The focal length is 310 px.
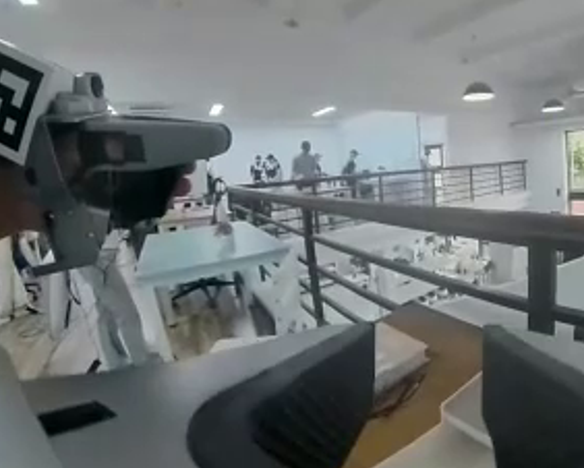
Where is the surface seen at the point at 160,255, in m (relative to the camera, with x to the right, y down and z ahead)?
(-0.772, 0.137, 1.968)

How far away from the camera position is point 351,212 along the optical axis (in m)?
1.350

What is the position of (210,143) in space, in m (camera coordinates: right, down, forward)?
(-0.067, -0.068, 0.255)

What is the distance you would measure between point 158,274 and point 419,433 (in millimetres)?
1468

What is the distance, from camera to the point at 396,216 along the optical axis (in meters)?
1.041

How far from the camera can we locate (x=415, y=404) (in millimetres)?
533

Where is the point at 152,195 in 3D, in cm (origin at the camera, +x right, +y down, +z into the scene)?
(-12.1, -2.9, 28.3)

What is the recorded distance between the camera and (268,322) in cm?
276.7

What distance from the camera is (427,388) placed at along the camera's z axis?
0.560 metres

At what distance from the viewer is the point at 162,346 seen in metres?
1.743

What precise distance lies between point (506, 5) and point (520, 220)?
4.848 metres

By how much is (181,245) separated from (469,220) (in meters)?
1.872

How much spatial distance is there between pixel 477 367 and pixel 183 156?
0.635 metres

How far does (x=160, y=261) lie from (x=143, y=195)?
167.9 cm

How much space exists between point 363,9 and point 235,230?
4.109 meters

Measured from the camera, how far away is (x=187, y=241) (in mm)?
2271

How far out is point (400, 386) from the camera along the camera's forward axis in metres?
0.596

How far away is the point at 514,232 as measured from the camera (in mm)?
593
